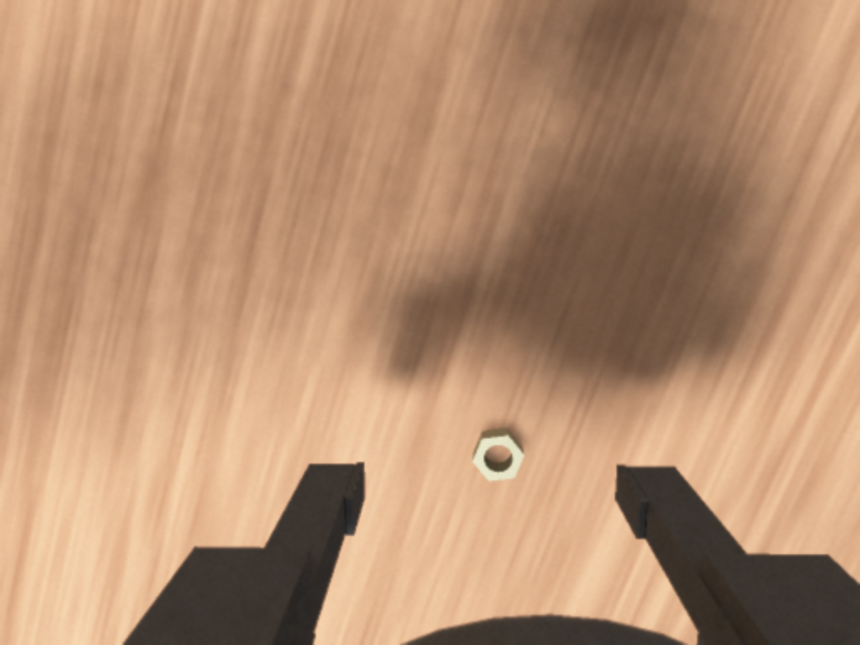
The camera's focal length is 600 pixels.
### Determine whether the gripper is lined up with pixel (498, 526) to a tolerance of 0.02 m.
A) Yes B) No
B

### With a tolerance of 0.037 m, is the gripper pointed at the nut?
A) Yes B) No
A

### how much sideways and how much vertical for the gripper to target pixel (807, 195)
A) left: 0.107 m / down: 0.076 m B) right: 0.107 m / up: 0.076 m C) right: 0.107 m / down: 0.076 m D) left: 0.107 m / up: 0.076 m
B

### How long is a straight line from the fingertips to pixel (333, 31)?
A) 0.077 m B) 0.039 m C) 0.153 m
C

